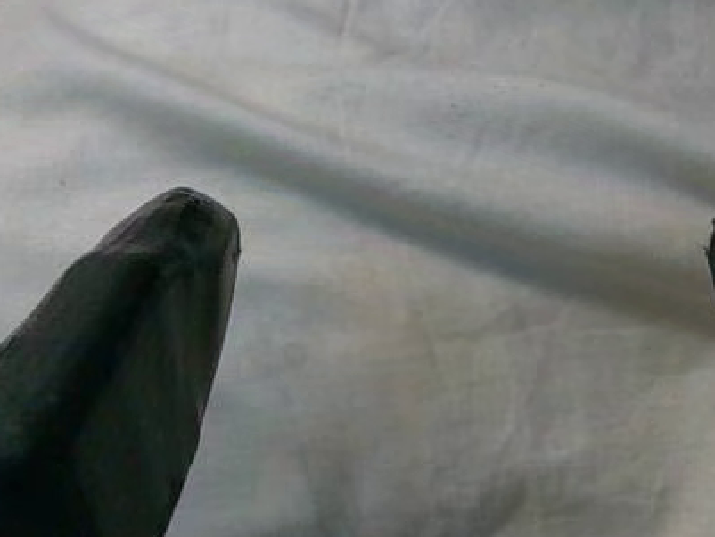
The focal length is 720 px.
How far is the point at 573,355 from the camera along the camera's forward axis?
0.15 meters

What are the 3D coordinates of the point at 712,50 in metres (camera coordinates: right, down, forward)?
(0.094, -0.057, 0.180)

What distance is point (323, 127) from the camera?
165mm

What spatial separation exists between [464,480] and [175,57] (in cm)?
12.9

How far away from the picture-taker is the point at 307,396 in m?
0.16

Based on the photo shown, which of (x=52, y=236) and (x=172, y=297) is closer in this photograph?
(x=172, y=297)

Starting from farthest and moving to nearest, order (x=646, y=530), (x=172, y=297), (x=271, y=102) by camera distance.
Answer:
1. (x=271, y=102)
2. (x=646, y=530)
3. (x=172, y=297)

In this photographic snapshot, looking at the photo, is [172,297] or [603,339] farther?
[603,339]

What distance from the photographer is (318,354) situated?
15.5 cm

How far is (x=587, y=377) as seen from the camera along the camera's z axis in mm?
148

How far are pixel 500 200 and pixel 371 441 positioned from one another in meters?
0.06

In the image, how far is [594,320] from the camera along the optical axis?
145mm

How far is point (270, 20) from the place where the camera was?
0.20 metres

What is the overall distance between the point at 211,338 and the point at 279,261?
0.07m

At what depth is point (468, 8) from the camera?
0.19 m

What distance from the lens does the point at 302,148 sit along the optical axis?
0.16 m

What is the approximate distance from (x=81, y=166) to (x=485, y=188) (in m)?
0.10

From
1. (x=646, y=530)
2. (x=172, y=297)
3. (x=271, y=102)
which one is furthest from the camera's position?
(x=271, y=102)

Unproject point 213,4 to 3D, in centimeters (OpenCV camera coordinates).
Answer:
(-4.2, -7.7, 20.8)

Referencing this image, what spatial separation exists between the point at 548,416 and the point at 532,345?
15 millimetres

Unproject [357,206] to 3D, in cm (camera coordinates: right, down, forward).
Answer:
(0.0, -1.4, 15.8)

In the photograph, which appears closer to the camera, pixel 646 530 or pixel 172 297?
pixel 172 297

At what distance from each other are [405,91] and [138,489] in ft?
0.38
